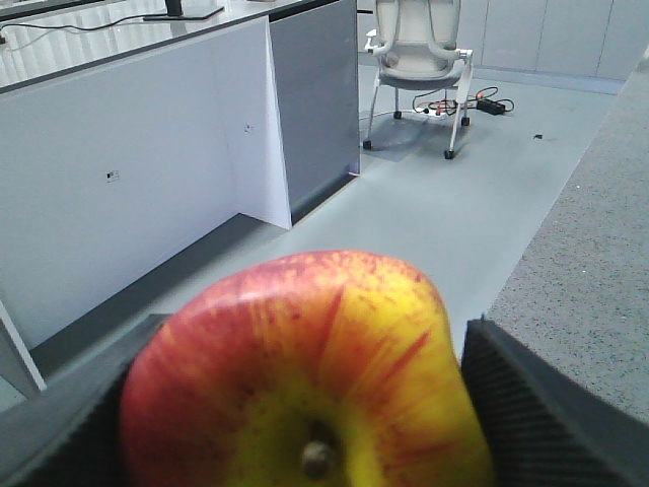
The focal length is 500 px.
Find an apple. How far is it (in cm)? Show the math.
Position in the image: (305, 325)
Opposite edges: (131, 368), (458, 368)
Apparent span = 458 - 131 = 327 px
True span ≈ 6.0 cm
Depth = focal length · true span / apparent span = 500 · 6.0 / 327 = 9.2 cm
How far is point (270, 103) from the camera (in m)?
2.00
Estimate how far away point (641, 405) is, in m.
0.46
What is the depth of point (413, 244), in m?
2.15
